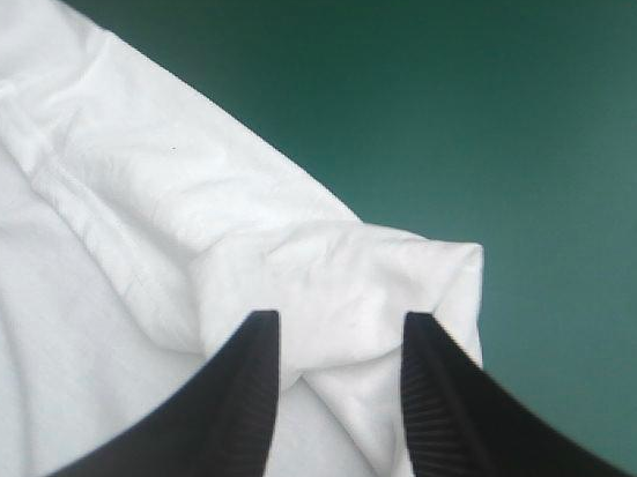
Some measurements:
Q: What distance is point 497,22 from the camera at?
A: about 12.6 inches
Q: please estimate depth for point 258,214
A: about 11.2 inches
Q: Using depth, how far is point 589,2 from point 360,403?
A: about 10.1 inches
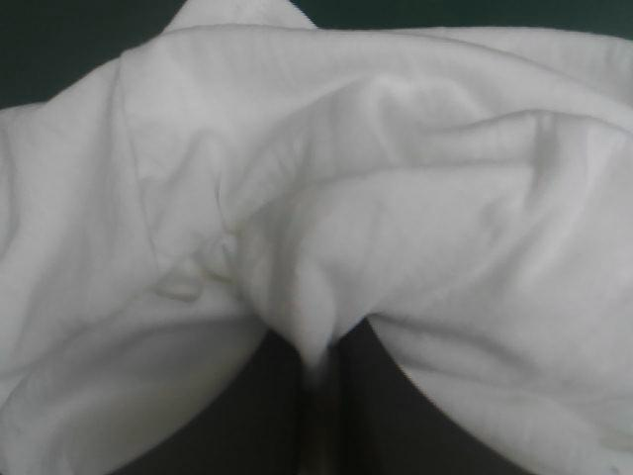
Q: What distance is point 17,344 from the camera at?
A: about 5.1 inches
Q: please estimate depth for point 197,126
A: about 5.5 inches
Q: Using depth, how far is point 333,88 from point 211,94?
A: about 1.4 inches
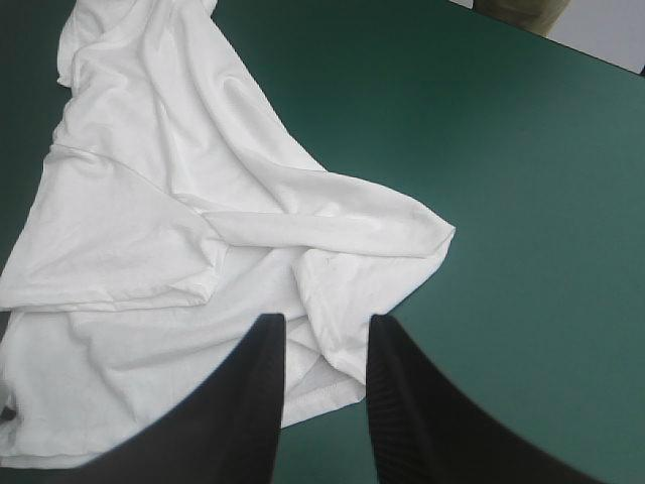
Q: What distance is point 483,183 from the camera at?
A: about 19.7 inches
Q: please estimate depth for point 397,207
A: about 18.8 inches
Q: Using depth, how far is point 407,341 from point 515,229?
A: about 16.3 inches
